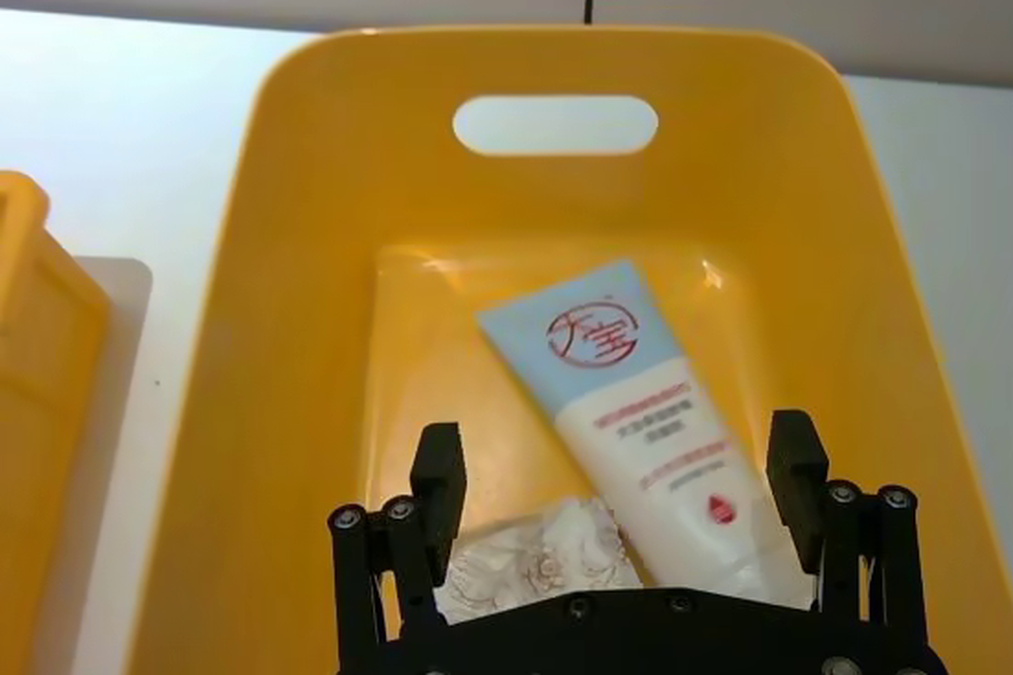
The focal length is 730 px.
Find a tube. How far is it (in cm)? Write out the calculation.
Location: (591, 346)
Edge pixels: (596, 487), (716, 415)
Span in pixels = √((716 - 596)² + (487 - 415)²) = 140 px
Physical span ≈ 5.7 cm
Depth = focal length · physical span / span in pixels = 730 · 5.7 / 140 = 29.7 cm
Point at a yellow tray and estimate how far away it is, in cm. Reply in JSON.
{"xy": [754, 190], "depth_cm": 31.0}
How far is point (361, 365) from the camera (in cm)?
31.1
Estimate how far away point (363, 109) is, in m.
0.269
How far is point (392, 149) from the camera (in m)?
0.291
